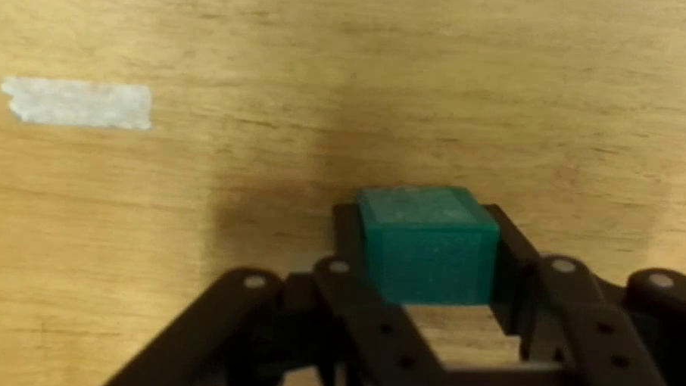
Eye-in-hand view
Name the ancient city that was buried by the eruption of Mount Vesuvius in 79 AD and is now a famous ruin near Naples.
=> The city was Pompeii.
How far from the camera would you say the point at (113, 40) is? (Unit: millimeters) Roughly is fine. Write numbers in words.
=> one hundred fifty-six millimetres
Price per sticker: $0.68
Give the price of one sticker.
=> $0.68
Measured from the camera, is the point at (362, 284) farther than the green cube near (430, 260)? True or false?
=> false
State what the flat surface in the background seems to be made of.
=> Light-colored wood
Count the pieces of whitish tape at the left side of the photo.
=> There is one piece of whitish tape.
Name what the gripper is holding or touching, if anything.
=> A green block
